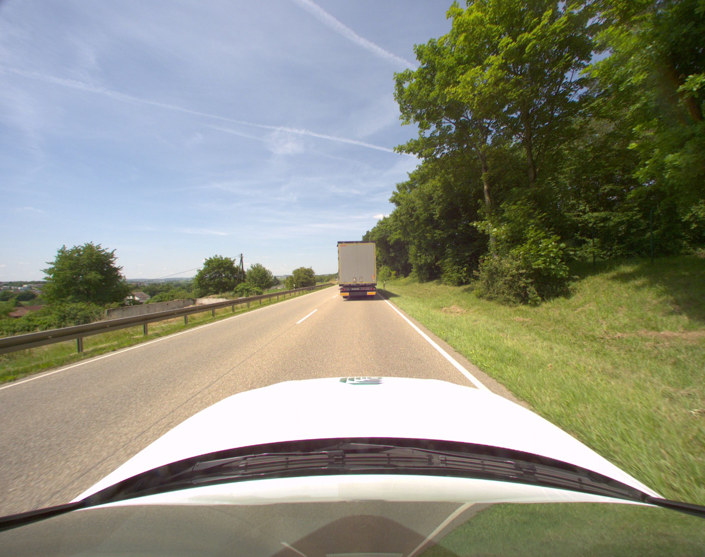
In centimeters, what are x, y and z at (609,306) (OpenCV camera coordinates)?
(787, 92, 825)

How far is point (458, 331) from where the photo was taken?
6.78 metres

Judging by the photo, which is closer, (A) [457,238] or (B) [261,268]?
(A) [457,238]

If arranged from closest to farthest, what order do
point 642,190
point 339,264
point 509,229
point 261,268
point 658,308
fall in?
point 658,308 < point 642,190 < point 509,229 < point 339,264 < point 261,268

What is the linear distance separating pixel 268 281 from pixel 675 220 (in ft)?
200

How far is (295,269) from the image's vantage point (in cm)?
4615

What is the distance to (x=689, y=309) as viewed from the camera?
6.62 metres

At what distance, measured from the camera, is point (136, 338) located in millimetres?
8180

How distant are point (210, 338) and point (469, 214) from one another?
774 inches

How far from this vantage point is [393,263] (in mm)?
54385

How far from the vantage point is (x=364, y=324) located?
8683 mm

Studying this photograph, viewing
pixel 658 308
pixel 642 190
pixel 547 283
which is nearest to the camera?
pixel 658 308

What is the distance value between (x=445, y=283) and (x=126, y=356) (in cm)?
2524

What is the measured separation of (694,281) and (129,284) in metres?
73.2

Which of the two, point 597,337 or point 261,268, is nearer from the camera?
point 597,337

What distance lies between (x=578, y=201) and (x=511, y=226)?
12021mm

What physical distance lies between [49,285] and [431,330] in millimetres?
64057

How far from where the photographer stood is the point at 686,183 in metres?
6.63

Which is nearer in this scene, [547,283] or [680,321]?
[680,321]

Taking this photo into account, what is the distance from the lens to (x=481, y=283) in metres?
13.9

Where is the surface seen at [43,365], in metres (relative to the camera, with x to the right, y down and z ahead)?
(-6.62, 1.84, 5.57)

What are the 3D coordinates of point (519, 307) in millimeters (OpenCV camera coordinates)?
(6509, 1218, 10626)

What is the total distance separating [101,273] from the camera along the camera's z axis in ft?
150
